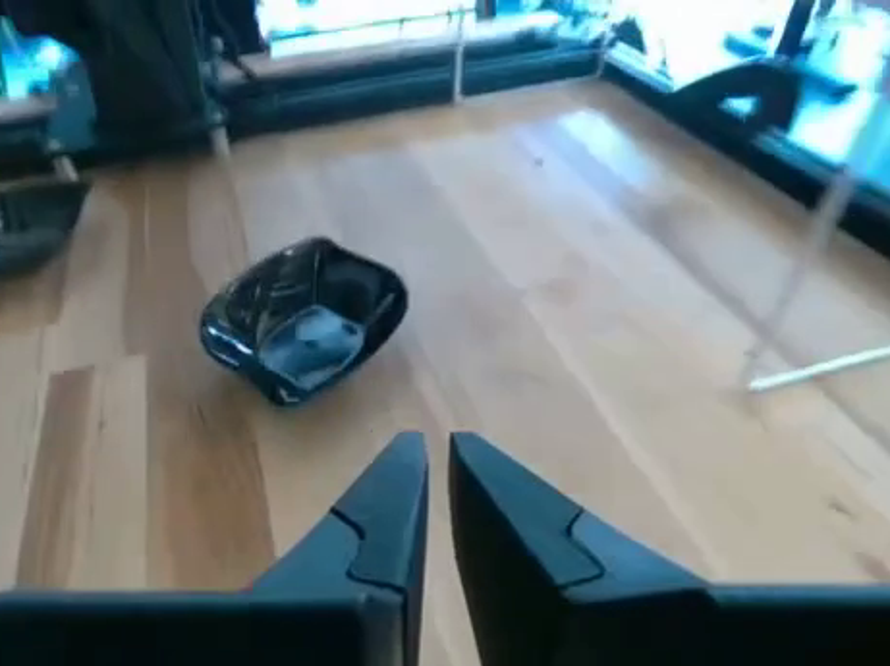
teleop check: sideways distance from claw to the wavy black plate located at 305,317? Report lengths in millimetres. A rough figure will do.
Just about 45 millimetres to the left.

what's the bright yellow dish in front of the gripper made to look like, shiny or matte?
it's black, not yellow, and shiny

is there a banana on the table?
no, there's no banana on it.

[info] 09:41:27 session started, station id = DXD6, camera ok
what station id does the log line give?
the station id is DXD6.

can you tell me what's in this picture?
a shiny black dish sits on a light wooden surface in front of a dark two-fingered gripper, with dark rails and bright light in the background.

